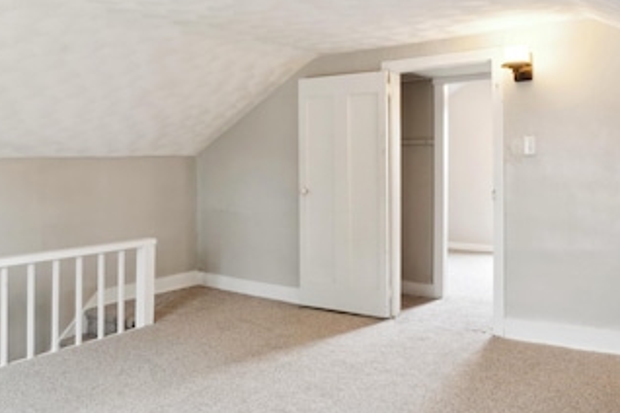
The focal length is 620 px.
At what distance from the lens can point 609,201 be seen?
394 cm

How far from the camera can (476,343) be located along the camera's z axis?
13.7 ft

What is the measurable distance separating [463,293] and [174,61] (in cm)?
327

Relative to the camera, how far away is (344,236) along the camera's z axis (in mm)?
4943

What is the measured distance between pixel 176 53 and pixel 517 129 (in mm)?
2373

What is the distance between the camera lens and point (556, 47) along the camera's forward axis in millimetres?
4012

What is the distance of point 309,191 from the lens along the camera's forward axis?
5080 mm

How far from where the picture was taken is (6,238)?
455 centimetres

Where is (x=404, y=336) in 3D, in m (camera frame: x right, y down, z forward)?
(0.63, 0.86, 4.34)

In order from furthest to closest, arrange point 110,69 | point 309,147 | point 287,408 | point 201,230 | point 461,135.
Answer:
point 461,135 > point 201,230 > point 309,147 > point 110,69 > point 287,408

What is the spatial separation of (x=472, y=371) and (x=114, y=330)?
8.92ft

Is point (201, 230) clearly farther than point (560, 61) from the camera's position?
Yes

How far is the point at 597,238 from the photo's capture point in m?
3.99

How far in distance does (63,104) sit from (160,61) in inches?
28.7

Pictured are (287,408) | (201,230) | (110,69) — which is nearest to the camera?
(287,408)

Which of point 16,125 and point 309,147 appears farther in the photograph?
point 309,147

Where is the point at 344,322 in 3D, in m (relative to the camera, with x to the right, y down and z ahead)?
(0.24, 0.84, 4.69)

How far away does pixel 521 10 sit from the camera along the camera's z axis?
3.67 metres

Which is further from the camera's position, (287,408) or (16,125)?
(16,125)

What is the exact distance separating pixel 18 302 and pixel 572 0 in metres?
4.33

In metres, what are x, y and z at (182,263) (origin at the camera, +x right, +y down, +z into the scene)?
(-1.21, 0.53, 5.88)

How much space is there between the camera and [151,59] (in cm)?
410

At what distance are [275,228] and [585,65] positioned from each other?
9.05 feet
